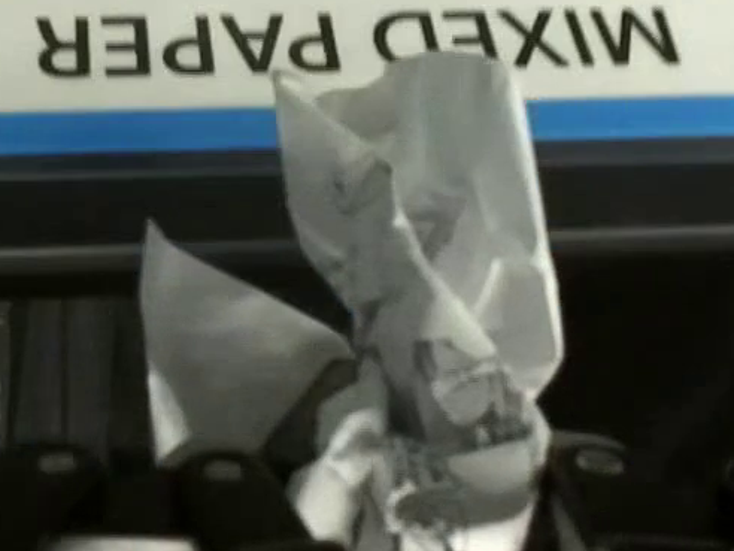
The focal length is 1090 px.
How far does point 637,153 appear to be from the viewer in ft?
0.817

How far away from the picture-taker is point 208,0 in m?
0.249

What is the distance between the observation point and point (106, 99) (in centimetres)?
22.9

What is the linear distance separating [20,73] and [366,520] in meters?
0.137

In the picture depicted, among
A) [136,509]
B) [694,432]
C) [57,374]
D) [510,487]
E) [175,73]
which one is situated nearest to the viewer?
[136,509]

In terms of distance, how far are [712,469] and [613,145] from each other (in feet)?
0.840

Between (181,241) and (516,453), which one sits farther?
(181,241)

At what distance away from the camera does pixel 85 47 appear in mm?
235

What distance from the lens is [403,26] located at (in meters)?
0.256

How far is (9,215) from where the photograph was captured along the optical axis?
210 mm

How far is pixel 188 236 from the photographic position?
215 millimetres

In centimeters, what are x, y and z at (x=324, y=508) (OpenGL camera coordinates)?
(-0.5, -2.8, -13.4)

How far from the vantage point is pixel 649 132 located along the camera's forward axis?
0.253 meters

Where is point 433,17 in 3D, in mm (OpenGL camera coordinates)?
(15, 60, -259)

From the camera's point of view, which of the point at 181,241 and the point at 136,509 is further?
the point at 181,241

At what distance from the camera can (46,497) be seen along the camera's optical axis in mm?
113

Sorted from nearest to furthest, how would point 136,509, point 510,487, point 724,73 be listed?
point 136,509 → point 510,487 → point 724,73

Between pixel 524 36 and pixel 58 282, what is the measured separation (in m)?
0.122

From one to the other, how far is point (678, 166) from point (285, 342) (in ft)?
0.397

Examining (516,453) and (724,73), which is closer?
(516,453)

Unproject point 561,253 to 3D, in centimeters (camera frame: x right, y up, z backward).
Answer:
(3.9, 0.5, -23.5)

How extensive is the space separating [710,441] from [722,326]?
0.074m
